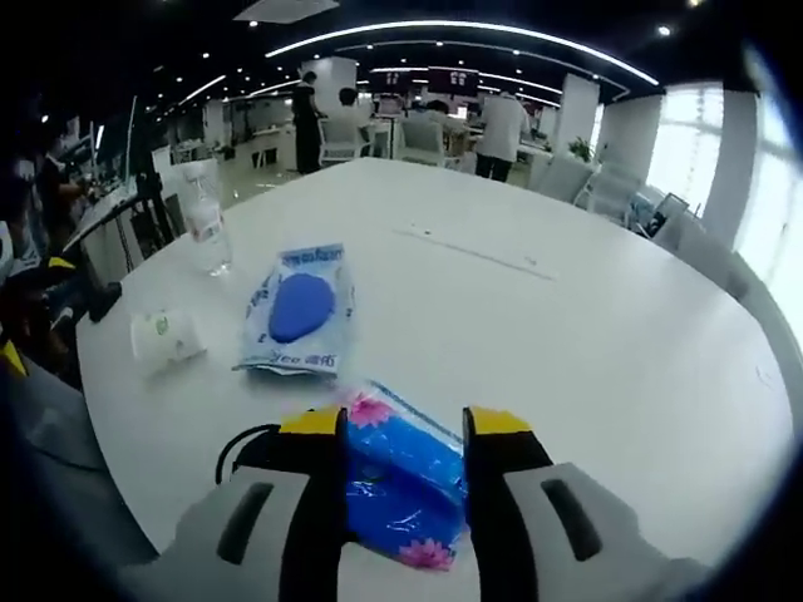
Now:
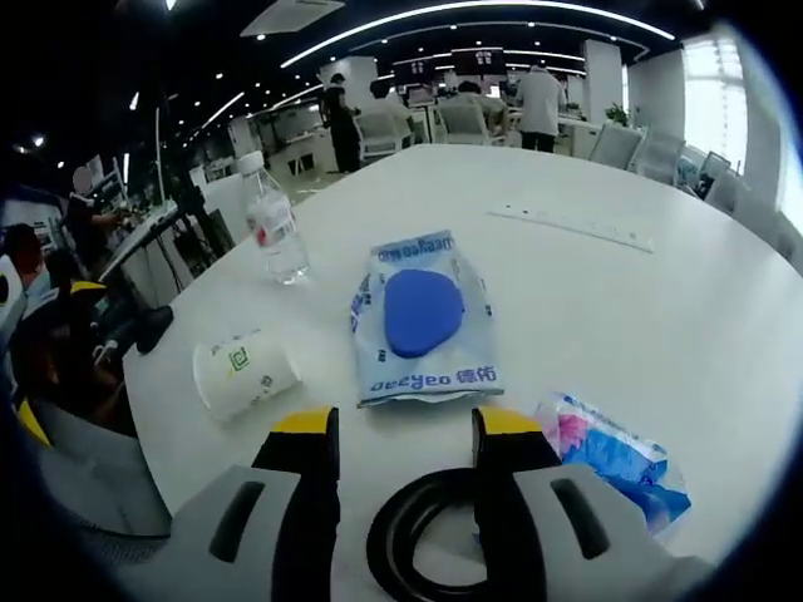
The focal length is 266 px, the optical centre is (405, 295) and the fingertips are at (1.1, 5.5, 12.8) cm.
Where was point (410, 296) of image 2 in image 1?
[296, 295]
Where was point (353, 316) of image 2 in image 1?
[250, 306]
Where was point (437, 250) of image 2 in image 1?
[329, 259]
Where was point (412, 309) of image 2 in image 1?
[293, 305]
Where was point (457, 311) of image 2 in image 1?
[325, 311]
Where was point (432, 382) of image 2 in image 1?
[285, 359]
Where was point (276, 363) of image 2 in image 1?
[187, 332]
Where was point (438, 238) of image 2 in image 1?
[332, 250]
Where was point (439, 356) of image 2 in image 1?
[300, 343]
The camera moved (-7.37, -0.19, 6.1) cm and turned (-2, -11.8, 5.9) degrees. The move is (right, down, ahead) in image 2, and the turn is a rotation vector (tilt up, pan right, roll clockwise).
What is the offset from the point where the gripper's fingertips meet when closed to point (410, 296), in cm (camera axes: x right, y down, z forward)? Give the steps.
Match in image 1: (296, 295)
Lens distortion: too large to triangulate
Depth ≈ 26.2 cm
Right of the camera = (x − centre x) × depth ÷ focal length = (410 − 405) × 26.2 ÷ 266 = 0.5 cm
Down from the camera = (y − centre y) × depth ÷ focal length = (296 − 295) × 26.2 ÷ 266 = 0.1 cm
From the fingertips = (right, down, depth) − fingertips = (0.5, 0.1, 26.2) − (1.1, 5.5, 12.8) = (-0.6, -5.4, 13.4) cm
Between the fingers? no
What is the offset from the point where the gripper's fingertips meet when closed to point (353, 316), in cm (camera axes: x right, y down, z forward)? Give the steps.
Match in image 1: (250, 306)
Lens distortion: too large to triangulate
Depth ≈ 25.4 cm
Right of the camera = (x − centre x) × depth ÷ focal length = (353 − 405) × 25.4 ÷ 266 = -5.0 cm
Down from the camera = (y − centre y) × depth ÷ focal length = (316 − 295) × 25.4 ÷ 266 = 2.0 cm
From the fingertips = (right, down, depth) − fingertips = (-5.0, 2.0, 25.4) − (1.1, 5.5, 12.8) = (-6.1, -3.5, 12.6) cm
Between the fingers? no
